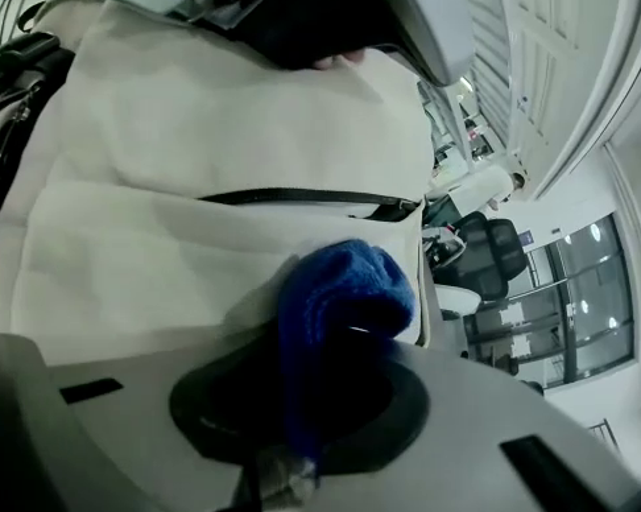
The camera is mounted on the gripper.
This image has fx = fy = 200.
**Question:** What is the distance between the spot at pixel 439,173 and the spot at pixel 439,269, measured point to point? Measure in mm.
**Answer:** Roughly 1325 mm.

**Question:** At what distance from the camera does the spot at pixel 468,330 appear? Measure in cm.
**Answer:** I'd estimate 428.7 cm.

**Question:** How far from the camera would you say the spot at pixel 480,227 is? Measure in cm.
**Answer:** Around 99.0 cm.

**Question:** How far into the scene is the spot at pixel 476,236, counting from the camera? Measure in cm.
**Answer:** I'd say 99.5 cm.

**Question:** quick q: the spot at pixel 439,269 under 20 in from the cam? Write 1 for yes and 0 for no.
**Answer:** 0

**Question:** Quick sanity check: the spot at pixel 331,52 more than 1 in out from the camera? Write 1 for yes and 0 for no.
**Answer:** 1

